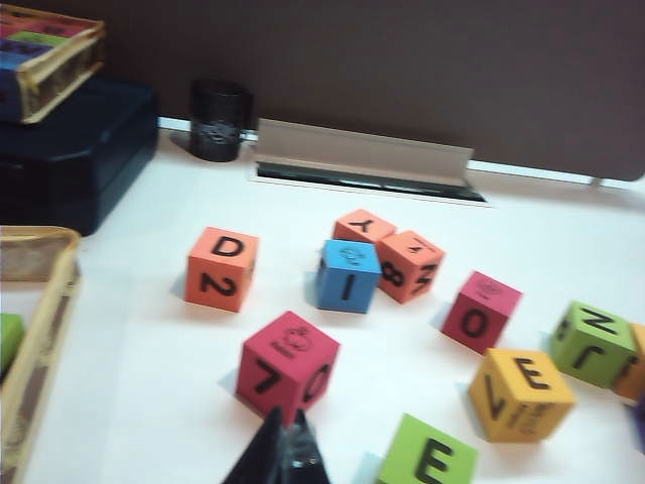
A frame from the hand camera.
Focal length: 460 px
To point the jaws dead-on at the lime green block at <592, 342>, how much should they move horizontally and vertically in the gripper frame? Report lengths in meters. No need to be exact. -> Move 0.24 meters right and 0.19 meters down.
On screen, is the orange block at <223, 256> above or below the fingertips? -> In the image, the orange block at <223, 256> is above the fingertips.
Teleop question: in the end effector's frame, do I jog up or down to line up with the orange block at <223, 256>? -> Move down.
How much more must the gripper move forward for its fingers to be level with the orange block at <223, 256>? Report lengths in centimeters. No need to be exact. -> Looks like 27 centimeters.
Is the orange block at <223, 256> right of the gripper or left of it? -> left
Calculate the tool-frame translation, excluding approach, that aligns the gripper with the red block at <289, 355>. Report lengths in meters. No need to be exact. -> The gripper should go 0.02 meters left and 0.14 meters down.
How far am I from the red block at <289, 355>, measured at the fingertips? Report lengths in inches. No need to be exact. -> roughly 9 inches
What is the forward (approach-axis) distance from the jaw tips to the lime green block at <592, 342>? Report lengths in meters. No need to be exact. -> 0.25 meters along the approach axis.
